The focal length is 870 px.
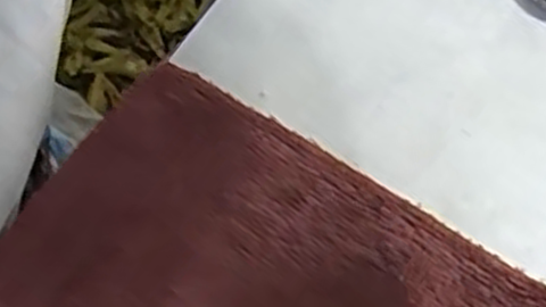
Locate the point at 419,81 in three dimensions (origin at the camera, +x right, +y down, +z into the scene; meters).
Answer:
(0.060, -0.030, 0.359)

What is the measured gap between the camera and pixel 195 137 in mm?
333

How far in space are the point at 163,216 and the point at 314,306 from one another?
0.065 metres

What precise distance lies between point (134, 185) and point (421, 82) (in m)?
0.124

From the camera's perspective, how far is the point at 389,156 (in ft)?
1.096

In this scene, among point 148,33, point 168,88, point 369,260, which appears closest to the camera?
point 369,260

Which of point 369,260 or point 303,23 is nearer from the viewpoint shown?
point 369,260

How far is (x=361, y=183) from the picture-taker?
0.323 metres

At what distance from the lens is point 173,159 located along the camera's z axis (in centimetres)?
32.9

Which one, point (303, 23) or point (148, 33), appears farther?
point (148, 33)

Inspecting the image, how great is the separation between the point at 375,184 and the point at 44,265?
4.83 inches

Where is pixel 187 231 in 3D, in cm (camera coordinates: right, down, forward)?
(-3.1, 2.8, 31.6)

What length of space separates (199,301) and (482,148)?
125 mm

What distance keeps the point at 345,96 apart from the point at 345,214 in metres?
0.058

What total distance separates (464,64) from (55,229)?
178mm

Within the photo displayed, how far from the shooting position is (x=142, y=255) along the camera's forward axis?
0.311m

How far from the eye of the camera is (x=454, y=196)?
325mm

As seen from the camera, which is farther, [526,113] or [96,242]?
[526,113]

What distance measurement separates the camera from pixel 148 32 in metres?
1.074

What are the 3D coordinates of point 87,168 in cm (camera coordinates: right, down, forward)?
(-6.9, 0.6, 32.8)

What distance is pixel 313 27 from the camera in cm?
37.4

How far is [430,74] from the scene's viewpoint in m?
0.361

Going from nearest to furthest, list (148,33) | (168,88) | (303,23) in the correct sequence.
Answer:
(168,88)
(303,23)
(148,33)
